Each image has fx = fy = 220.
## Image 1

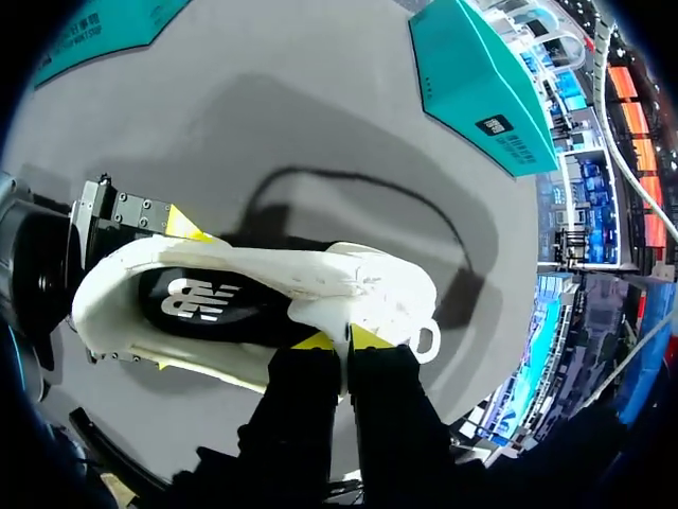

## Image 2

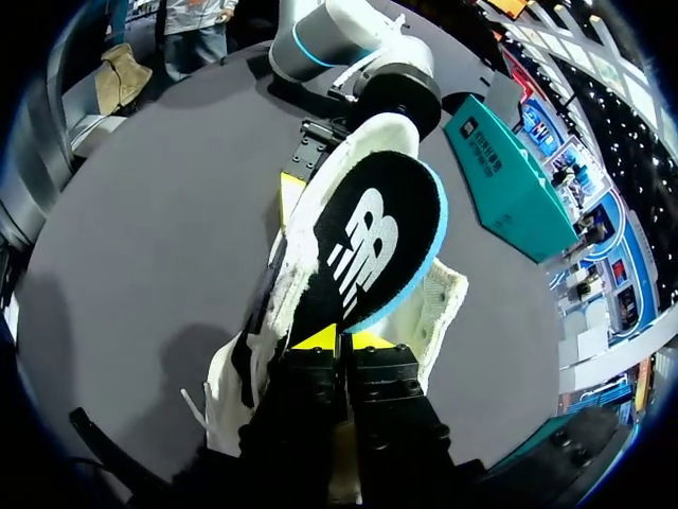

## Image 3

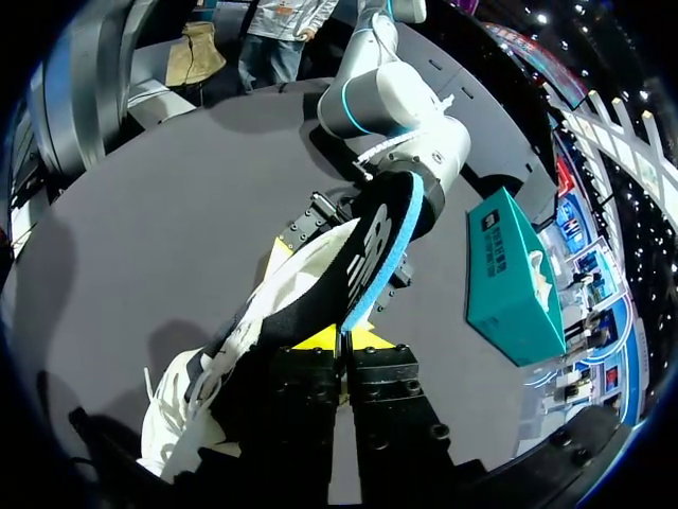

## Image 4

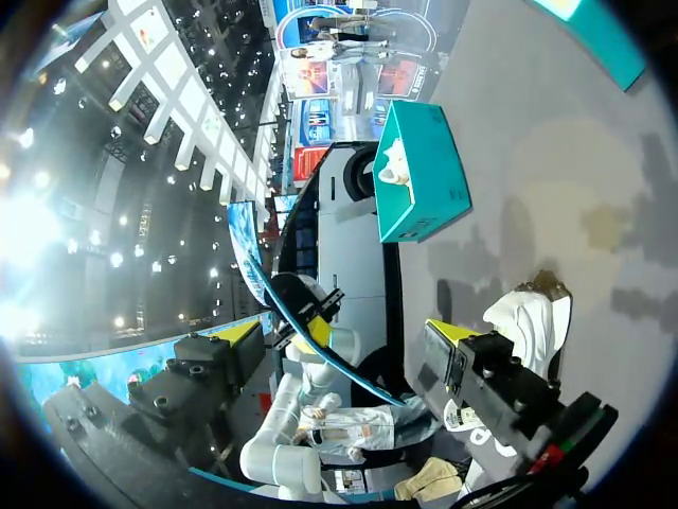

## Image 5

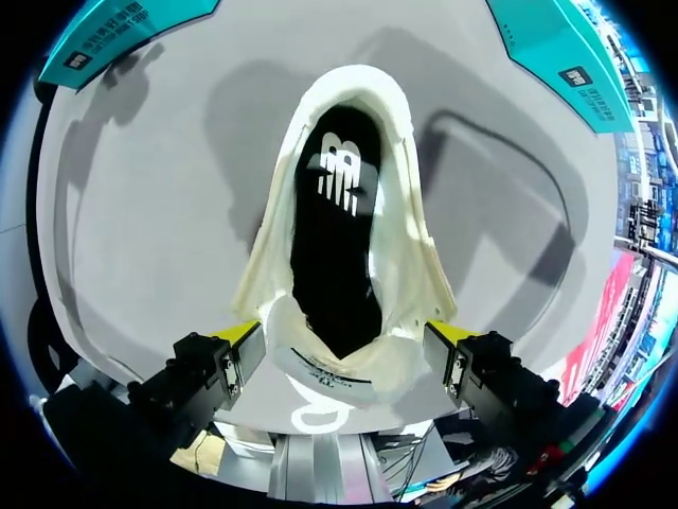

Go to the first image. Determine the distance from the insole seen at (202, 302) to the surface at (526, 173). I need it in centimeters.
64.7 cm
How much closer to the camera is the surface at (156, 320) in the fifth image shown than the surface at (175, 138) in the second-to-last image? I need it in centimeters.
410.8 cm
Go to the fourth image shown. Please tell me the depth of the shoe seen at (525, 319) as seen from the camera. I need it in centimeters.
18.5 cm
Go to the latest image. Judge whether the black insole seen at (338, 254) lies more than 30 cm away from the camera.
nope
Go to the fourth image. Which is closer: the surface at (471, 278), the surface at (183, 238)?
the surface at (471, 278)
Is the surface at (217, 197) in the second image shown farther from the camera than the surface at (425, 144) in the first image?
nope
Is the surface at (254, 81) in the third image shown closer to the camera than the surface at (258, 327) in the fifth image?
nope
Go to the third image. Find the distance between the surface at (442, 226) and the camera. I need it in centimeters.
46.5 cm
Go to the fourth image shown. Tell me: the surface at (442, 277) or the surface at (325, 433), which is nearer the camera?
the surface at (442, 277)
